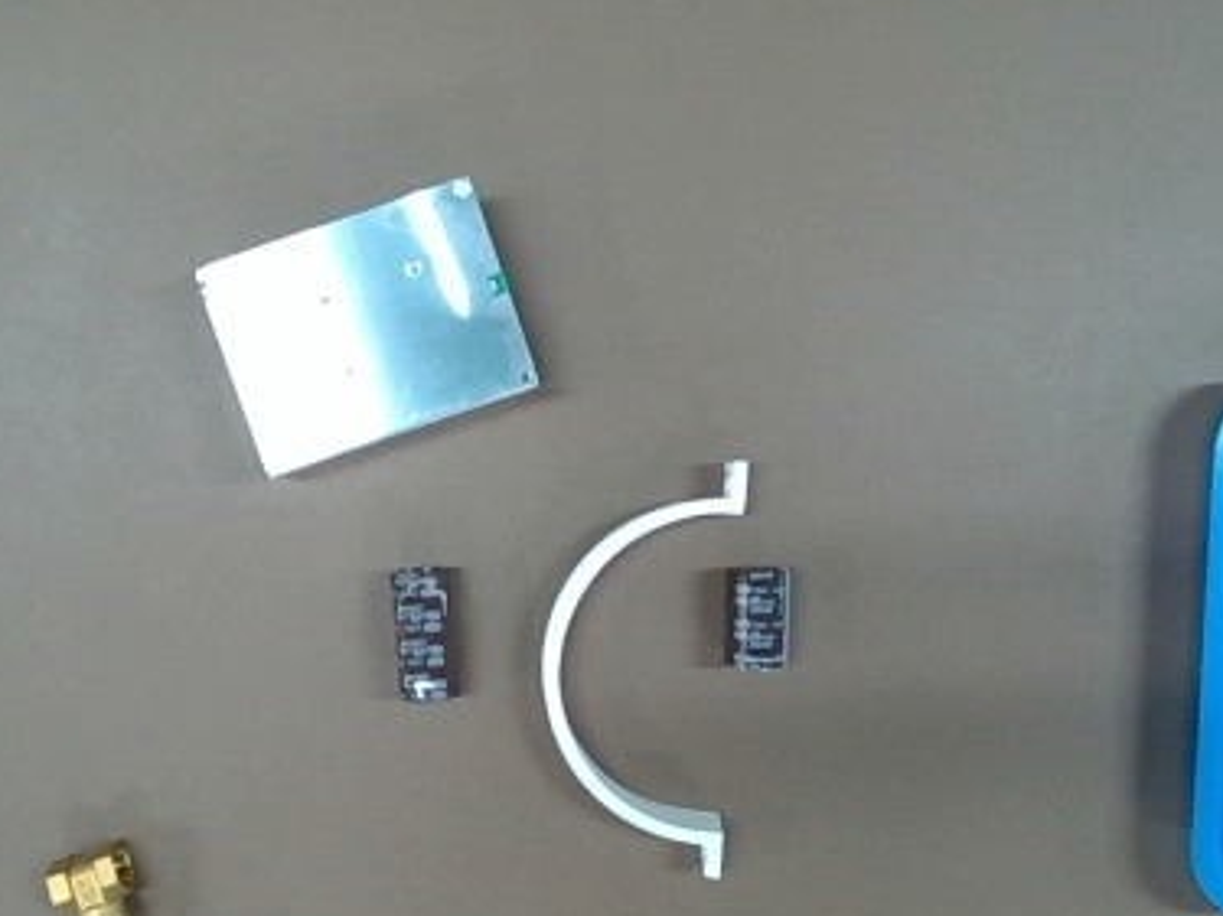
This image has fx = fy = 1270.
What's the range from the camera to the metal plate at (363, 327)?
565 millimetres from the camera.
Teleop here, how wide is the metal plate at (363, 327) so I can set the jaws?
130 millimetres
